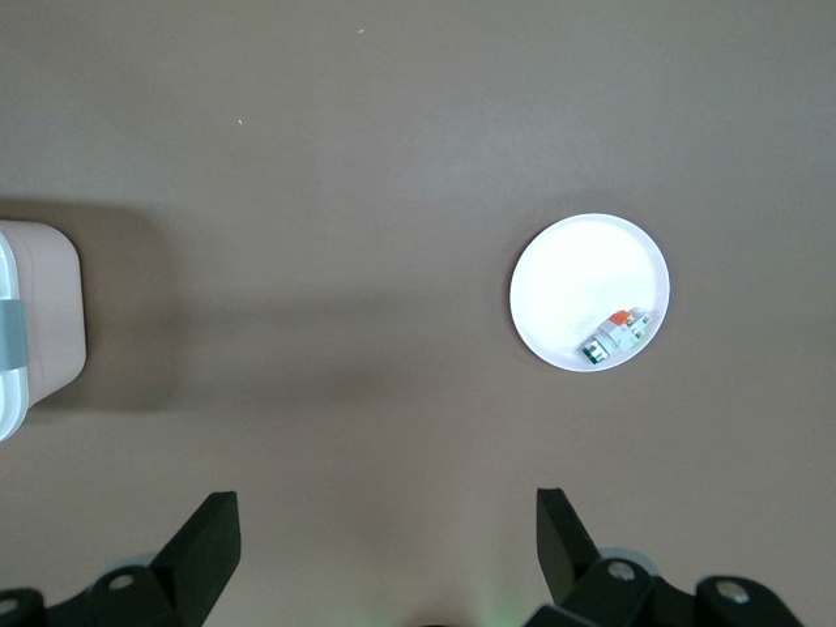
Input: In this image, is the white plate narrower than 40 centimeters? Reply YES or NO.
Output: YES
